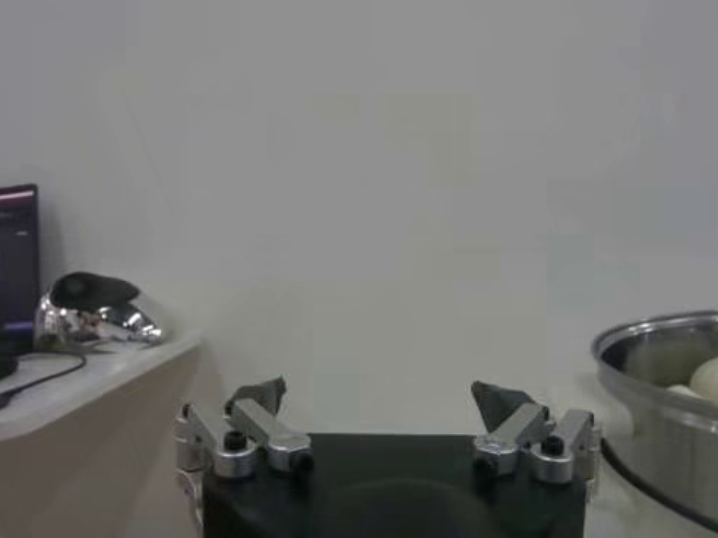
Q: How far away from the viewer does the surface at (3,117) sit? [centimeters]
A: About 84.0 centimeters
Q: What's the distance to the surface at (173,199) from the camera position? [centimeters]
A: About 78.1 centimeters
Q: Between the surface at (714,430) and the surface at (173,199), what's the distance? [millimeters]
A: About 746 millimeters
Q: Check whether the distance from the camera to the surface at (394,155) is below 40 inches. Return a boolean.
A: True
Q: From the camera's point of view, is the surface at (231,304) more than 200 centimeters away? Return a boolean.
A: False
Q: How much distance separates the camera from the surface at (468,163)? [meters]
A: About 0.692 meters
